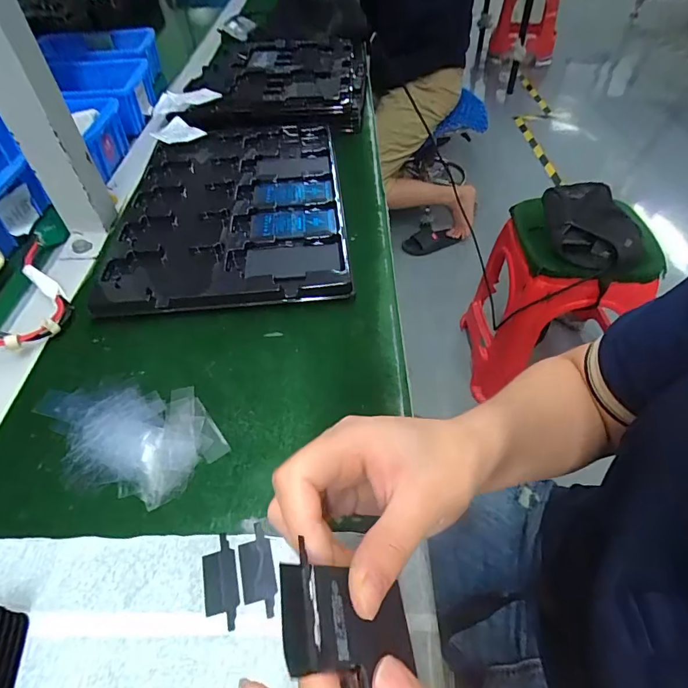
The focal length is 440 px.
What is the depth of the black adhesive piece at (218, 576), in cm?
24.7
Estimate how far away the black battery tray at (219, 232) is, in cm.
47.7
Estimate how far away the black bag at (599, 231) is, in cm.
91.2
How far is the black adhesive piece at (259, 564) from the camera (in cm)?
25.1
